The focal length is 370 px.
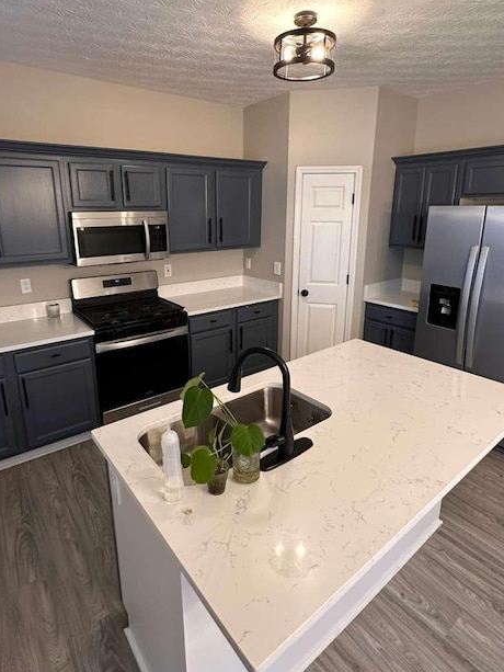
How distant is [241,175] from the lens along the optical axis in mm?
3429

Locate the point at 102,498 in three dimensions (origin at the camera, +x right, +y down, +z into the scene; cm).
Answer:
(-93, 98, 237)

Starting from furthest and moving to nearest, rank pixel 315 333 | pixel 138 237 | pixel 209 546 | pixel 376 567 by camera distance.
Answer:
pixel 315 333 > pixel 138 237 > pixel 376 567 > pixel 209 546

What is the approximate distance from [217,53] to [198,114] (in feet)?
3.86

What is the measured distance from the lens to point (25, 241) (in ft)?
8.23

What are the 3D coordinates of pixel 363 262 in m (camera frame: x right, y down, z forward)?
(1.04, -0.71, 3.44)

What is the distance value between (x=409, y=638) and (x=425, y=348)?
1.96m

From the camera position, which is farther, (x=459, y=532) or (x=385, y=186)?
(x=385, y=186)

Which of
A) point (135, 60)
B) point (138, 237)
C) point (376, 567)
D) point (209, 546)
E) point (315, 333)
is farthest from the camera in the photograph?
point (315, 333)

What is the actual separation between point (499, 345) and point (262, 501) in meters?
2.35

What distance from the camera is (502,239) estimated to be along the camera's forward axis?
8.22ft

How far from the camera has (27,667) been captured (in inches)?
61.3

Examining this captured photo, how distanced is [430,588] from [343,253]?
8.20 ft

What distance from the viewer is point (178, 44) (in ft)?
6.96

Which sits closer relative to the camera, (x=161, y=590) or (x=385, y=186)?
(x=161, y=590)

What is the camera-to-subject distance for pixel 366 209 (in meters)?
3.26

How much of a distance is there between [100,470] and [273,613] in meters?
2.09

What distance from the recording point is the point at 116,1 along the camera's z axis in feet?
5.36

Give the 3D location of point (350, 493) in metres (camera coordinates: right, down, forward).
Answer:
(0.29, 0.45, 1.15)

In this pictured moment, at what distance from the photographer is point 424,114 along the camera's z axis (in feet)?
11.1

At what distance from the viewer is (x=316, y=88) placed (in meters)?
3.03

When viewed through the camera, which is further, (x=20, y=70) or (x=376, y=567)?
(x=20, y=70)

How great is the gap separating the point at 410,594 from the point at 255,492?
125cm
